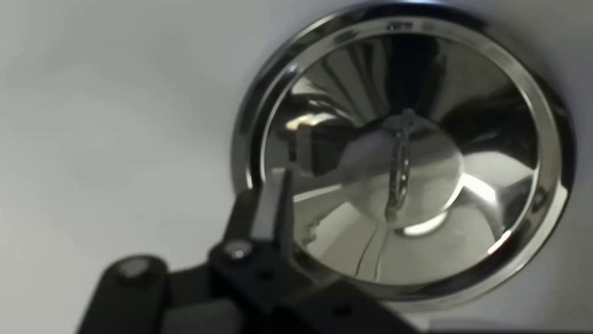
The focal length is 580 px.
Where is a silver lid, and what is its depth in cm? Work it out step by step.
Position in the image: (413, 126)
Endpoints: (291, 40), (517, 270)
Apparent size = sqrt((517 - 291)**2 + (270 - 40)**2) = 322 px
Actual size ~ 9.8 cm
Distance from the camera = focal length * actual size / apparent size = 580 * 9.8 / 322 = 17.7 cm
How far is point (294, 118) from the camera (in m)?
0.170
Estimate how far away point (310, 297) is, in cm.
9.5
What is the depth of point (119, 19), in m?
0.164
